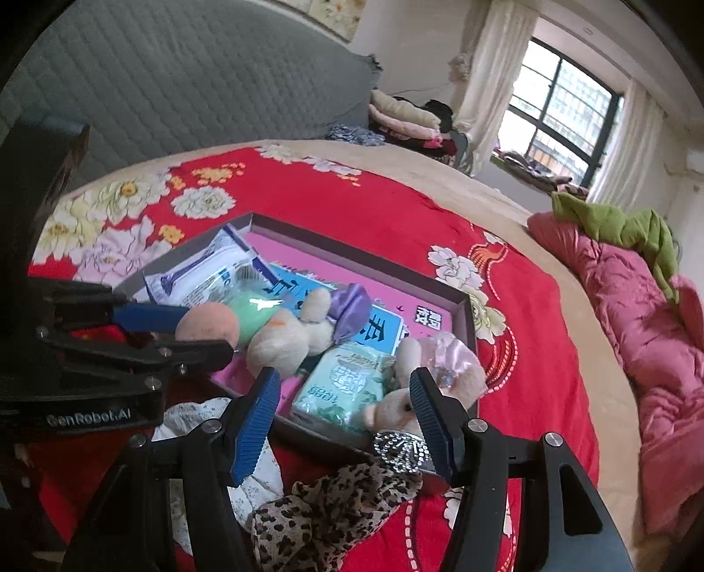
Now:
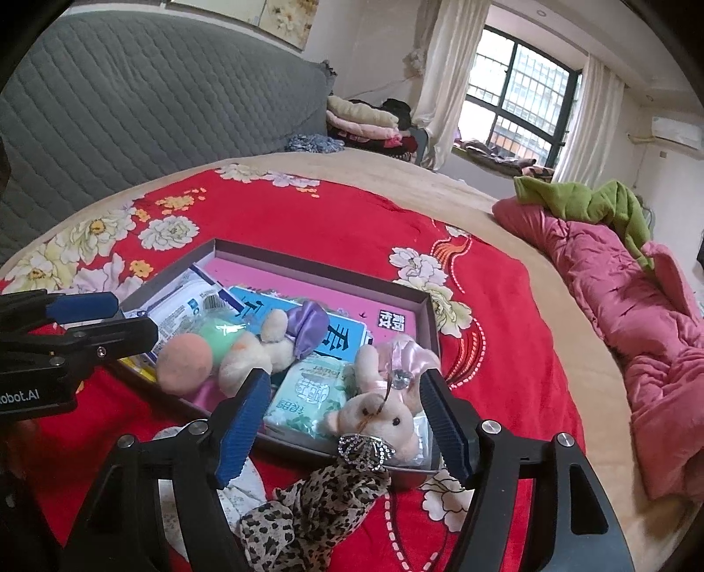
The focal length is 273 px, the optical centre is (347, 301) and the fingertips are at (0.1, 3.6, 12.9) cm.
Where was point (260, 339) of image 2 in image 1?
[298, 318]
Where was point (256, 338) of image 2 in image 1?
[294, 316]
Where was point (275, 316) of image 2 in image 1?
[318, 295]
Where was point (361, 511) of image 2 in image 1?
[386, 514]
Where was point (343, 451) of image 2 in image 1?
[380, 448]
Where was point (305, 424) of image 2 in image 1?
[338, 415]
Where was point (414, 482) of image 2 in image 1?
[438, 487]
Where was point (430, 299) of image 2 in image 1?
[469, 301]
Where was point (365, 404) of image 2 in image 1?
[408, 399]
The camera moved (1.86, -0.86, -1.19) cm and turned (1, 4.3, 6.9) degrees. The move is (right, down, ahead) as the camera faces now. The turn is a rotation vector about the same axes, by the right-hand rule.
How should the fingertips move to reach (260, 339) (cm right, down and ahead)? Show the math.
Match in image 1: (298, 318)
Lens distortion: too large to triangulate
Estimated depth: about 18.1 cm
Right of the camera: about -6.0 cm
Down from the camera: about 2.6 cm
From the fingertips = (right, down, depth) - fingertips = (-6.0, 2.6, 18.1) - (0.1, 3.6, 12.9) = (-6.1, -1.0, 5.2) cm
Is that point where the fingertips would close? no
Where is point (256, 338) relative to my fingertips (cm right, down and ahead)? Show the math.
Match in image 1: (294, 316)
Lens distortion: too large to triangulate
Estimated depth: about 17.8 cm
Right of the camera: about -6.2 cm
Down from the camera: about 2.5 cm
From the fingertips = (right, down, depth) - fingertips = (-6.2, 2.5, 17.8) - (0.1, 3.6, 12.9) = (-6.3, -1.1, 4.9) cm
Is that point where the fingertips would close? no
